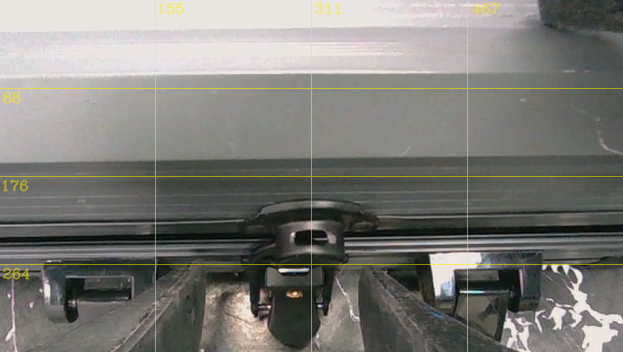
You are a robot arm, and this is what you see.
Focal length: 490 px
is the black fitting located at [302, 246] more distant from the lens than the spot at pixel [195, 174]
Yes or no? yes
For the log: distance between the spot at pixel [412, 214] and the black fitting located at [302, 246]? 2.7 centimeters
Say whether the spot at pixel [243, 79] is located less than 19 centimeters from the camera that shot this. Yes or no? yes
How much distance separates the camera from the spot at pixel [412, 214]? 11.9 centimeters
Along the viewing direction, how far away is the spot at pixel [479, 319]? 15.9 centimeters
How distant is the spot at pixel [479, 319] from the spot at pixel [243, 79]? 11.8 centimeters
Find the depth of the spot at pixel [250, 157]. 8.8 centimeters
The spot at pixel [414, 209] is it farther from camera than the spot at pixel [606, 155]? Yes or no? yes
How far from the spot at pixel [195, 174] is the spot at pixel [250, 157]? 1.2 centimeters
